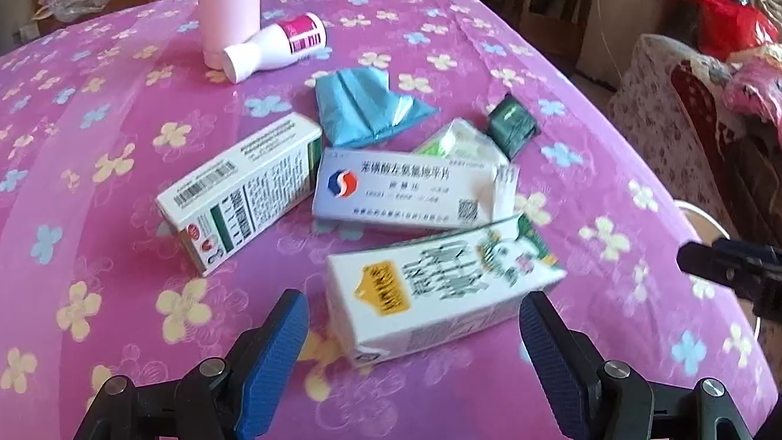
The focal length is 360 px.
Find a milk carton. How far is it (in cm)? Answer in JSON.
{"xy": [437, 289], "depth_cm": 16.4}
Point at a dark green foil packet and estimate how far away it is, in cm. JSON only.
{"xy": [511, 123], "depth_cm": 29.7}
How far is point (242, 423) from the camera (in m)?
0.060
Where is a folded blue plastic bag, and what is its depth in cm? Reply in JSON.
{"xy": [366, 107], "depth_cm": 28.2}
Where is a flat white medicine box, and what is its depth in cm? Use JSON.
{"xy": [413, 189], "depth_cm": 22.0}
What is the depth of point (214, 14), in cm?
28.6
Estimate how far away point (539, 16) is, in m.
1.256
